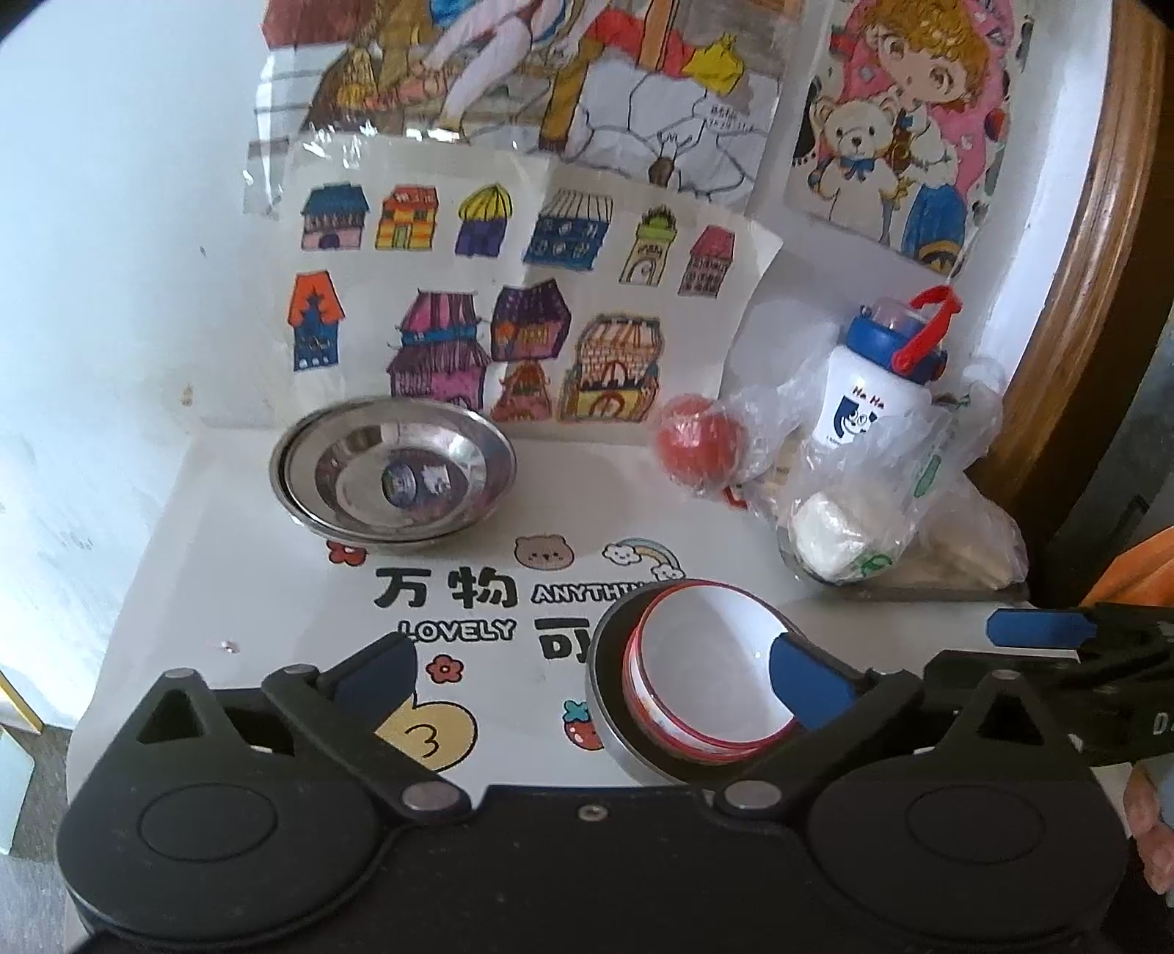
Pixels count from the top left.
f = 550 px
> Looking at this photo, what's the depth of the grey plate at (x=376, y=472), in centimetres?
36.7 cm
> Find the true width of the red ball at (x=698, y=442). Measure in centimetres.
7.1 cm
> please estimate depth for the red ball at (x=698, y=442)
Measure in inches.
16.5 in
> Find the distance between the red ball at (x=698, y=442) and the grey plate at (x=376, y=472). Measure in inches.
9.5 in
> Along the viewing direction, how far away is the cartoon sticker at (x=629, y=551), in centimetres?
38.0 cm
